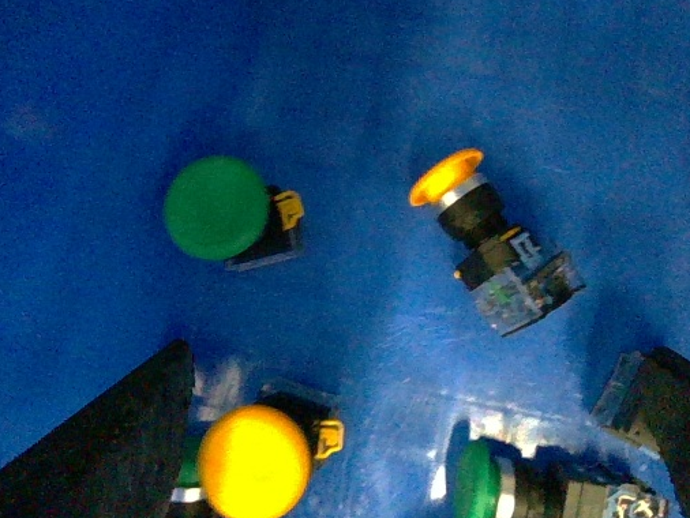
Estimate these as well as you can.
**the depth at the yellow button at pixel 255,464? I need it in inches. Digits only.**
7.0

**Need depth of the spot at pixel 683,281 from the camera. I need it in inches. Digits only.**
9.4

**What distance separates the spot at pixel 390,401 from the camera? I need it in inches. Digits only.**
9.4

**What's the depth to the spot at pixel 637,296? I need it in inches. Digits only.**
9.4

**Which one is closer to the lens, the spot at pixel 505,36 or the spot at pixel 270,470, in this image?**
spot at pixel 270,470

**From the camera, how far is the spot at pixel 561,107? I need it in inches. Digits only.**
10.1

